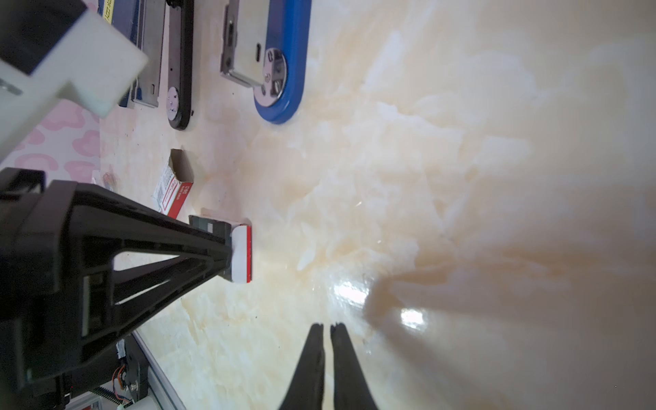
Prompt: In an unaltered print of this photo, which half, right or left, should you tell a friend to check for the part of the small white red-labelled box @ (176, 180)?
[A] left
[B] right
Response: A

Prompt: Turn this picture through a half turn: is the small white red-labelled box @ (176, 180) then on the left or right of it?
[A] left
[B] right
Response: B

